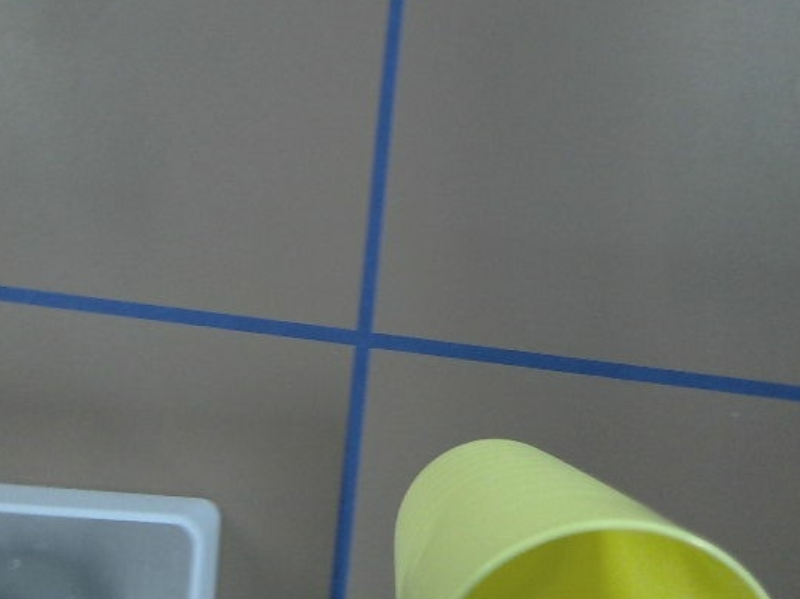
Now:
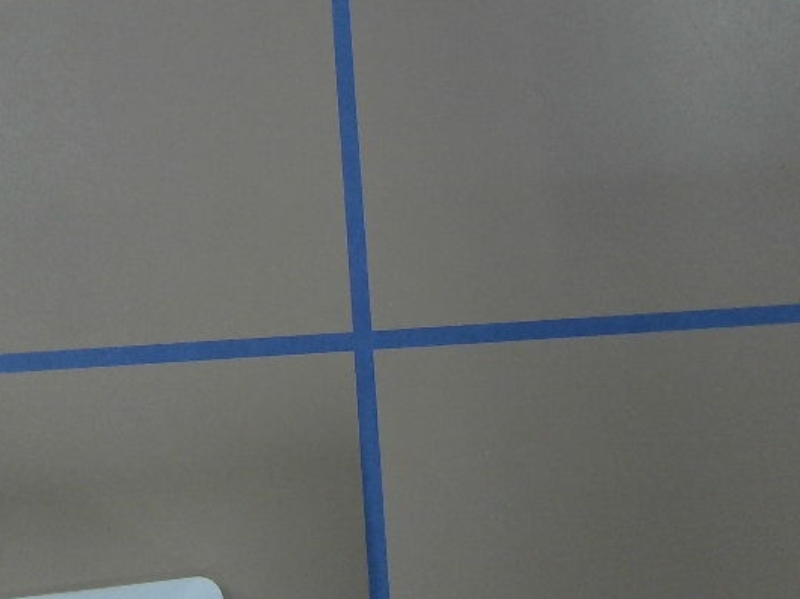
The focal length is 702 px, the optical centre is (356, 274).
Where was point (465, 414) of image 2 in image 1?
[434, 412]
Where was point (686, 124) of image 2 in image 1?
[659, 212]
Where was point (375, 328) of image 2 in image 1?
[374, 331]
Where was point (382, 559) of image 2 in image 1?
[347, 513]
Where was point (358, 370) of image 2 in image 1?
[355, 361]
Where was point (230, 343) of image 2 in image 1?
[258, 321]
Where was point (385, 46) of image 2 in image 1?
[427, 103]
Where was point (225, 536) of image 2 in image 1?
[227, 472]
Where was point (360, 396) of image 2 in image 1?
[353, 382]
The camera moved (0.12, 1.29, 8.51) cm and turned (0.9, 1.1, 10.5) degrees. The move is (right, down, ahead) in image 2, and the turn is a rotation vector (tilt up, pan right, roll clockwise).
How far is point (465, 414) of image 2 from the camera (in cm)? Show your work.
In image 1: (434, 412)
Lens distortion: small
With the camera's turn undone = (434, 412) rotated by (-0.9, -1.1, -10.5) degrees = (446, 408)
Disparity in x = 446 - 465 = -19 px
Pixels from centre = 446 - 356 = 90 px
Depth = (focal length * move right - pixels from centre * move ahead) / disparity = (702 * 0.12 - 90 * 8.51) / (-19) = (84.24 - 765.9) / (-19) = -681.66 / (-19) = 35.9 cm
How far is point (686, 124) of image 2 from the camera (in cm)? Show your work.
In image 1: (659, 212)
Lens distortion: small
With the camera's turn undone = (659, 212) rotated by (-0.9, -1.1, -10.5) degrees = (628, 171)
Disparity in x = 628 - 686 = -58 px
Pixels from centre = 628 - 356 = 272 px
Depth = (focal length * move right - pixels from centre * move ahead) / disparity = (702 * 0.12 - 272 * 8.51) / (-58) = (84.24 - 2314.72) / (-58) = -2230.48 / (-58) = 38.5 cm
